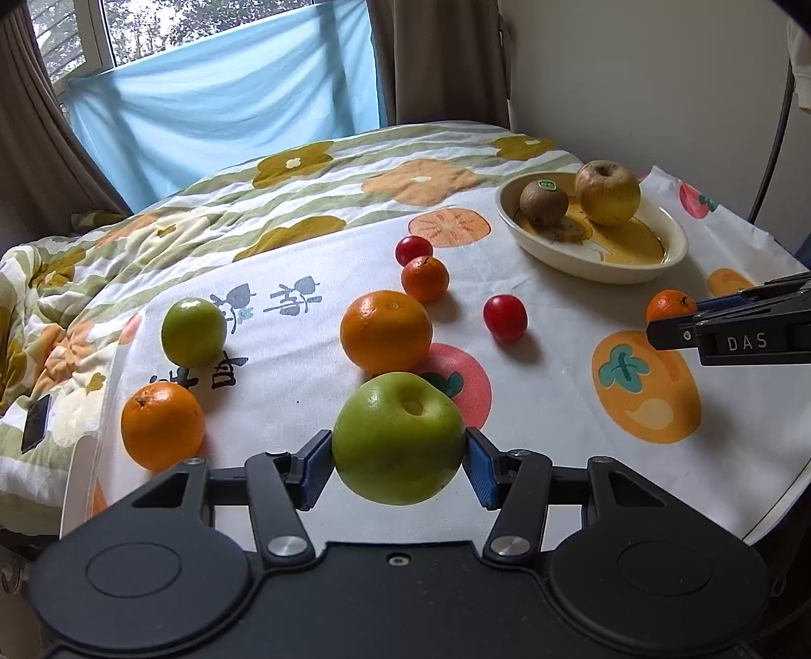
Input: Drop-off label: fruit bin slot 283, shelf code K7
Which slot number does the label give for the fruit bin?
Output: The label gives slot 283.
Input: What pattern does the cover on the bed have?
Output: It has green and white wavy stripes with large orange and mustard-yellow flowers.
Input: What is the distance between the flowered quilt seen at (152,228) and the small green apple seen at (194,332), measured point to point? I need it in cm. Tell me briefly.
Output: 91.0cm
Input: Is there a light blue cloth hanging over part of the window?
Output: Yes, there is.
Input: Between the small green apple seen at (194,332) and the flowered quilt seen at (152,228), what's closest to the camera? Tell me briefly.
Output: The small green apple.
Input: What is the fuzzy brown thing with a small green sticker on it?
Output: It is a kiwi fruit.
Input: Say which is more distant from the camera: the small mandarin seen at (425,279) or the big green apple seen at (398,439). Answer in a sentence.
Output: The small mandarin is farther.
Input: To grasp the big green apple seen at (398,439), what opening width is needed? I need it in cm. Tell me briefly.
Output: 4.7cm or so.
